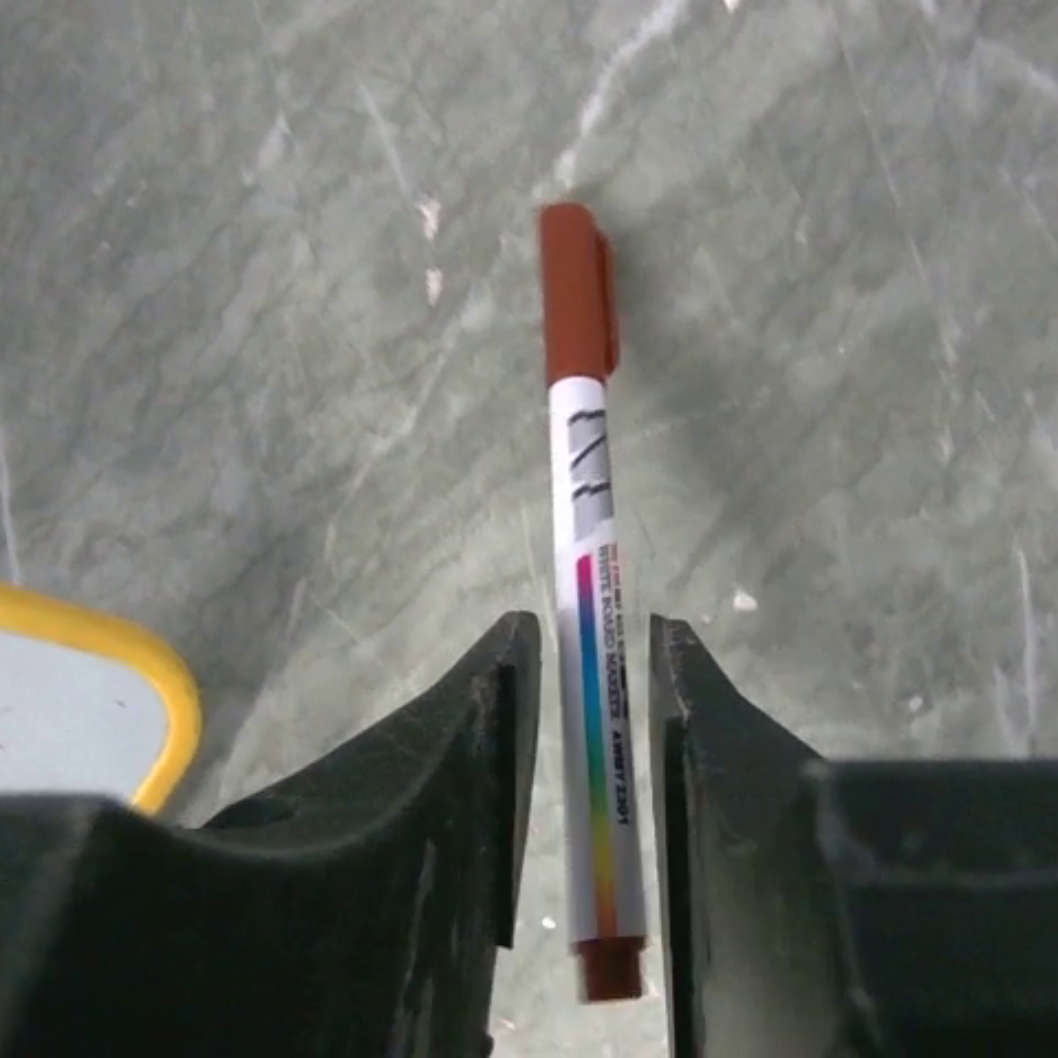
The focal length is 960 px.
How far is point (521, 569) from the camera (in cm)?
20.0
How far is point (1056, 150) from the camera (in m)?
0.171
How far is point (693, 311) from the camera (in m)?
0.190
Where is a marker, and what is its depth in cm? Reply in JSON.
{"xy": [607, 924], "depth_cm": 13.1}
